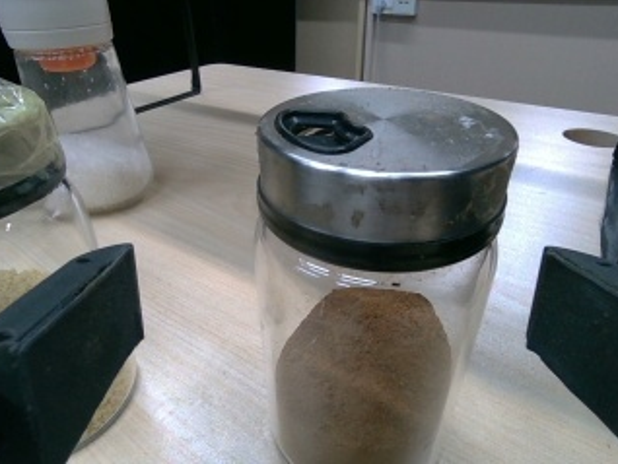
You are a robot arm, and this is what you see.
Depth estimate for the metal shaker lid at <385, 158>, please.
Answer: 7.7 centimetres
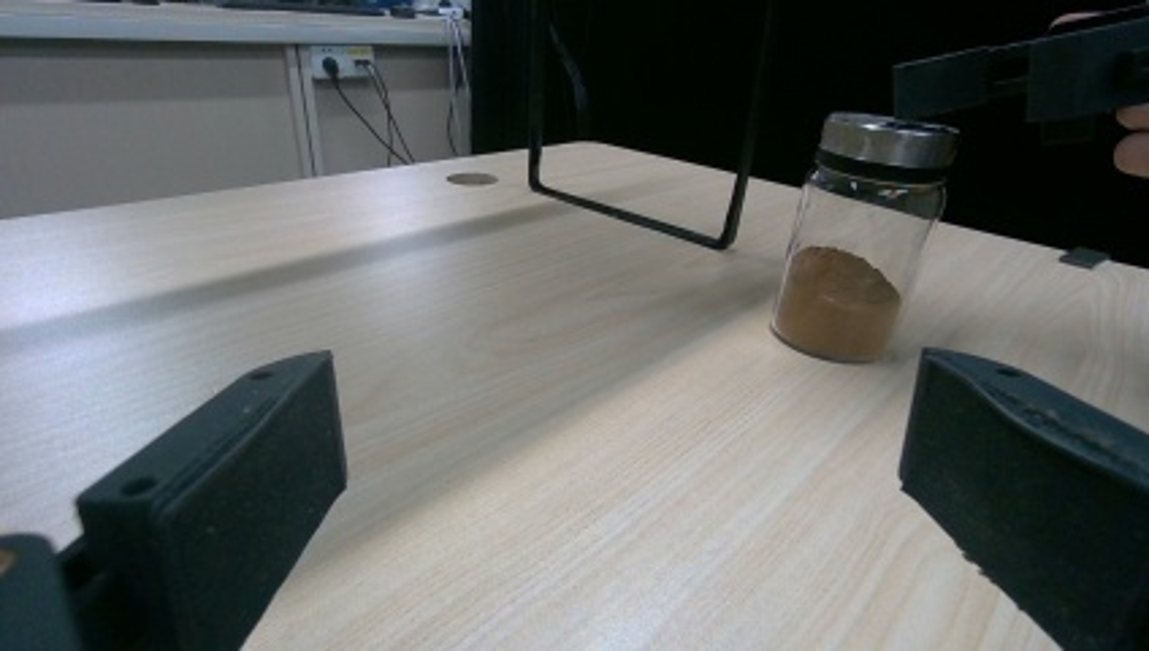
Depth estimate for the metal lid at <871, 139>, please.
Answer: 24.2 centimetres
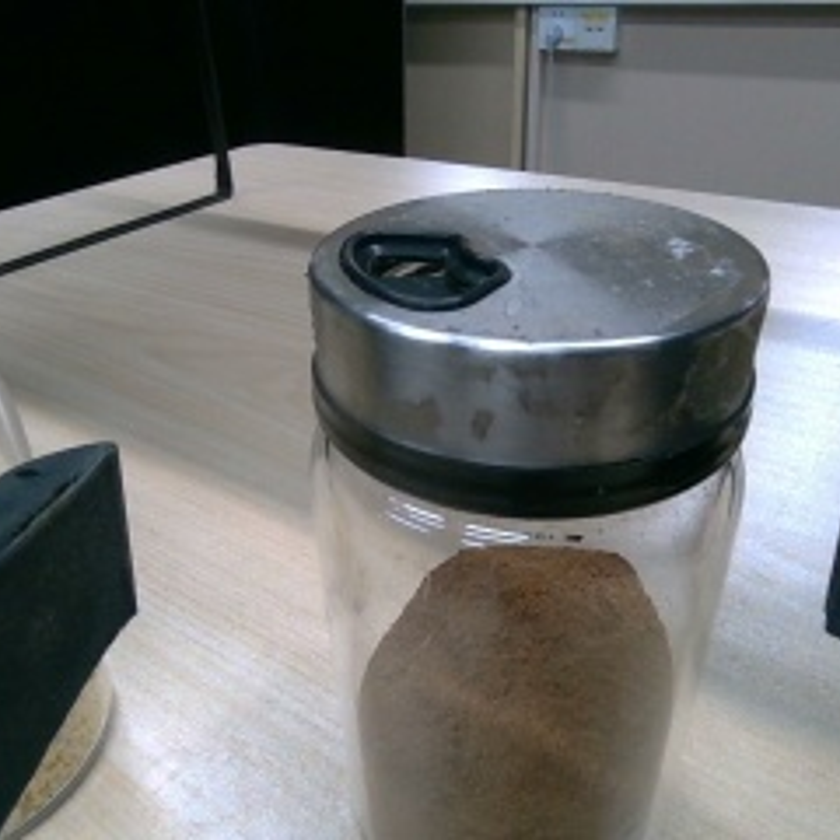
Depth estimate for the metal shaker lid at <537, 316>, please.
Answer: 7.7 centimetres
